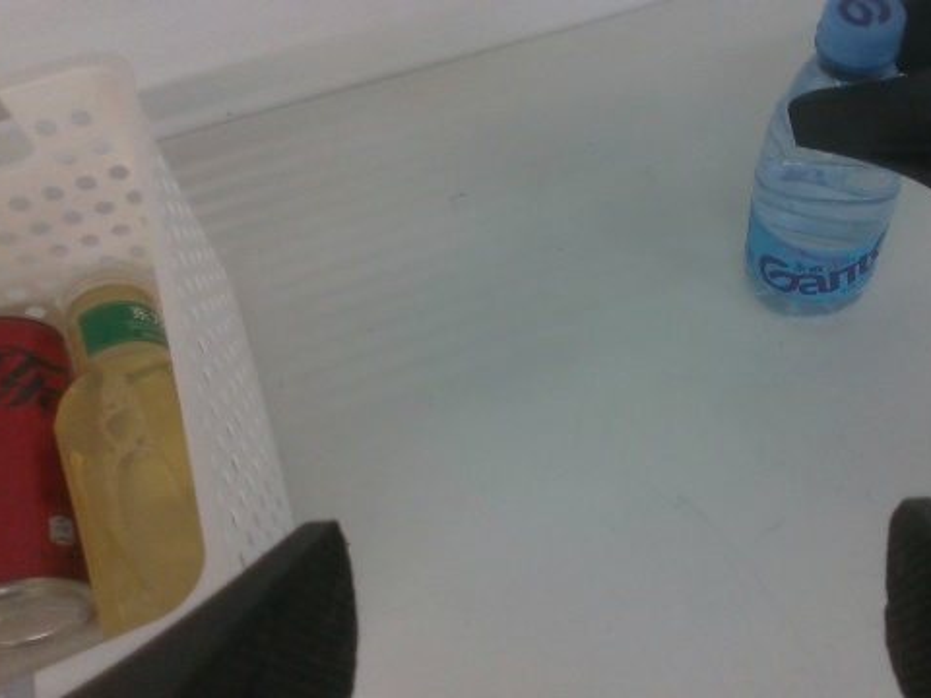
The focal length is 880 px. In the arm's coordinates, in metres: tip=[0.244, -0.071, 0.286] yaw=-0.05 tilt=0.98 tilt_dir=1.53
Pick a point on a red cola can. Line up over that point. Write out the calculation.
Red cola can: pixel (18, 456)
Going straight down, the gripper lands: below the picture
Error right in the picture ≈ -0.237 m
Error up in the picture ≈ 0.124 m
Picture right, in the arm's axes = (cos(yaw), sin(yaw)) = (cos(-0.05), sin(-0.05)) = (0.999, -0.050)
Picture up, in the arm's axes = (-sin(yaw), cos(yaw)) = (0.050, 0.999)
Move = error right × picture right + error up × picture up = -0.237 × (0.999, -0.050) + 0.124 × (0.050, 0.999) = (-0.231, 0.136) m
Target = tip + move = (0.244, -0.071) + (-0.231, 0.136) = (0.013, 0.065) m
Distance to move = √((-0.231)² + 0.136²) = 0.268 m
Lined up already (within 0.02 m)? 0.268 ≥ 0.02, so no
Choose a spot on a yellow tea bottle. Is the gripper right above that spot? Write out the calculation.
Yellow tea bottle: pixel (123, 475)
Going straight down, the gripper lands: below the picture
Error right in the picture ≈ -0.192 m
Error up in the picture ≈ 0.115 m
Picture right, in the arm's axes = (cos(yaw), sin(yaw)) = (cos(-0.05), sin(-0.05)) = (0.999, -0.050)
Picture up, in the arm's axes = (-sin(yaw), cos(yaw)) = (0.050, 0.999)
Move = error right × picture right + error up × picture up = -0.192 × (0.999, -0.050) + 0.115 × (0.050, 0.999) = (-0.186, 0.124) m
Target = tip + move = (0.244, -0.071) + (-0.186, 0.124) = (0.058, 0.053) m
Distance to move = √((-0.186)² + 0.124²) = 0.224 m
Lined up (within 0.02 m)? 0.224 ≥ 0.02, so no
